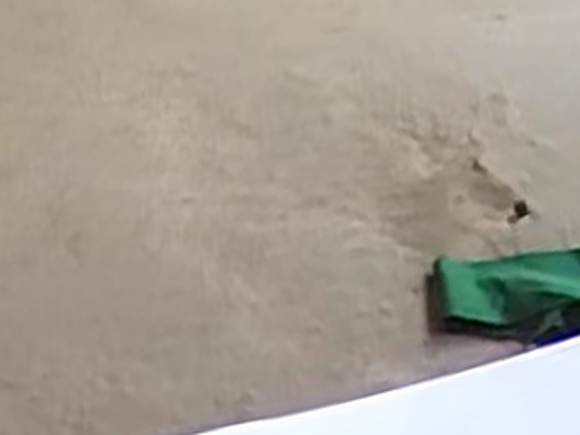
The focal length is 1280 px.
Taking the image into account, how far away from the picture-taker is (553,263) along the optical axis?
97.4cm

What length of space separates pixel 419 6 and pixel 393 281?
1.609ft

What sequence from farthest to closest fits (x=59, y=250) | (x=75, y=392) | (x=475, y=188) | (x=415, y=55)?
(x=415, y=55)
(x=475, y=188)
(x=59, y=250)
(x=75, y=392)

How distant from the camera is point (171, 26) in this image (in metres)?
1.25

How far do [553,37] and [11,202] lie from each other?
1.936 ft

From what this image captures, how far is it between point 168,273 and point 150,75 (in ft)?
0.92

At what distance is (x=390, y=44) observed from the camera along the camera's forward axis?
1.25 meters

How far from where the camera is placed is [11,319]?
88.4 cm

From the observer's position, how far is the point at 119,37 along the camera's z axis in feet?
3.99

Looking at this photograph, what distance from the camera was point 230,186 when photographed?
1046mm

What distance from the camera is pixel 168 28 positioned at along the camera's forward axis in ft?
4.09

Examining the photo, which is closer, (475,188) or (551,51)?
(475,188)

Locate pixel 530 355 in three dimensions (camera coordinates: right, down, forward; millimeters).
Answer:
(156, 90, 837)

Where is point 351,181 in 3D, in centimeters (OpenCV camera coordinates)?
(5.1, -3.0, 106.7)

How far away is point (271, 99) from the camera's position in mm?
1158

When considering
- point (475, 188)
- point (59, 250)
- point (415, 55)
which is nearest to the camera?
point (59, 250)

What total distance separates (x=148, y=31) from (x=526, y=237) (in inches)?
17.42

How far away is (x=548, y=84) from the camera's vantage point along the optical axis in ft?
3.94

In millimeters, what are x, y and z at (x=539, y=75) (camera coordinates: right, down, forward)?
(237, -135, 1218)

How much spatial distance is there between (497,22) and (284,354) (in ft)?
1.88

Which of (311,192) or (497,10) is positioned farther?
(497,10)

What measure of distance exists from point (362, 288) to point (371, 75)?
312mm

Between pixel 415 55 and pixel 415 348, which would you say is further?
pixel 415 55
